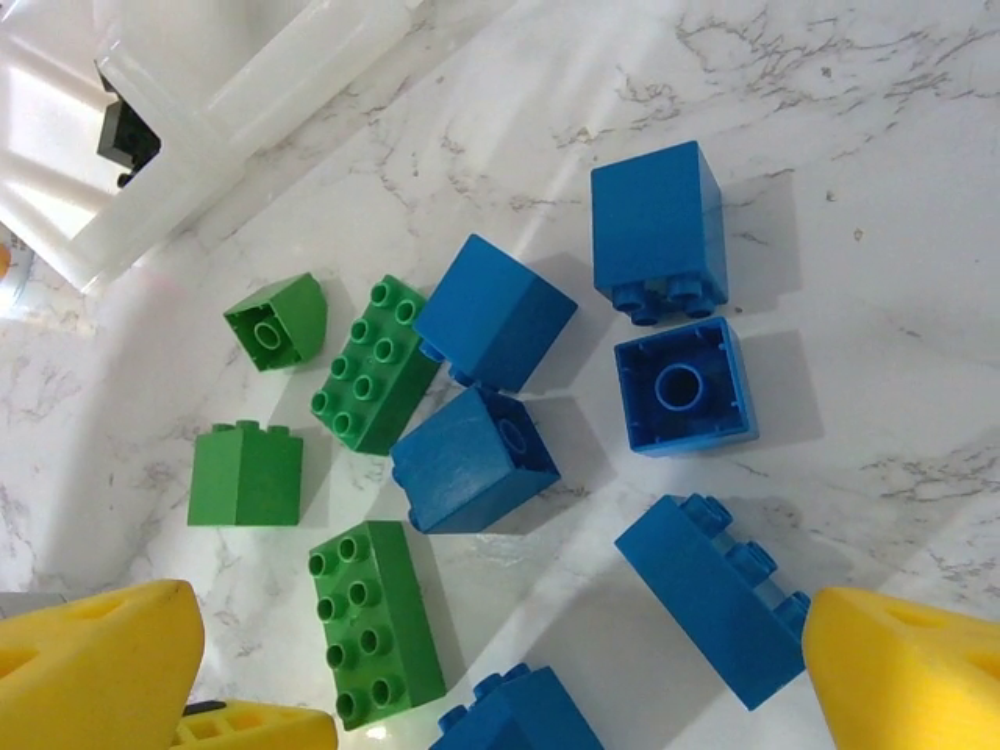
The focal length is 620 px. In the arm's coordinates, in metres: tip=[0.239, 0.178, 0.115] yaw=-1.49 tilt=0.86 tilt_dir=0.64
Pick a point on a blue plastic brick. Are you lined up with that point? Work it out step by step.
Blue plastic brick: pixel (713, 582)
Going straight down, the gripper lands at: (654, 593)
Gap right in the image ~ 0.014 m
Gap up in the image ~ 0.004 m
Image right, in the arm's axes = (cos(yaw), sin(yaw)) = (cos(-1.49), sin(-1.49)) = (0.081, -0.997)
Image up, in the arm's axes = (-sin(yaw), cos(yaw)) = (0.997, 0.081)
Move = gap right * image right + gap up * image up = 0.014 * (0.081, -0.997) + 0.004 * (0.997, 0.081) = (0.005, -0.014) m
Goal = tip + move = (0.239, 0.178) + (0.005, -0.014) = (0.244, 0.164) m
Distance to move = sqrt(0.005**2 + (-0.014)**2) = 0.015 m
Lined up (within 0.02 m)? 0.015 < 0.02, so yes
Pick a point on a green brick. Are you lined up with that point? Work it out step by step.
Green brick: pixel (380, 644)
Going straight down, the gripper lands at: (654, 593)
Gap right in the image ~ -0.095 m
Gap up in the image ~ -0.019 m
Image right, in the arm's axes = (cos(yaw), sin(yaw)) = (cos(-1.49), sin(-1.49)) = (0.081, -0.997)
Image up, in the arm's axes = (-sin(yaw), cos(yaw)) = (0.997, 0.081)
Move = gap right * image right + gap up * image up = -0.095 * (0.081, -0.997) + (-0.019) * (0.997, 0.081) = (-0.027, 0.093) m
Goal = tip + move = (0.239, 0.178) + (-0.027, 0.093) = (0.212, 0.271) m
Distance to move = sqrt((-0.027)**2 + 0.093**2) = 0.097 m
Lined up (within 0.02 m)? 0.097 >= 0.02, so no
